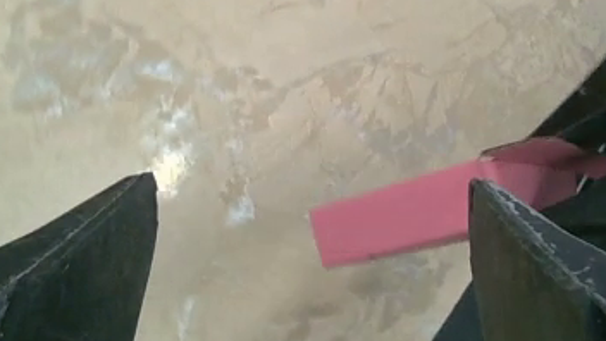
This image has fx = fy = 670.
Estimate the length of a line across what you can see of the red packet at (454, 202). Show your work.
Actual span: about 12.8 cm
Opposite edges: (318, 247), (598, 155)
Span in the image = sqrt((598 - 318)^2 + (247 - 155)^2) = 295 px
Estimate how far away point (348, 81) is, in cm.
49.2
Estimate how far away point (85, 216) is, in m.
0.113
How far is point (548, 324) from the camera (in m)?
0.091
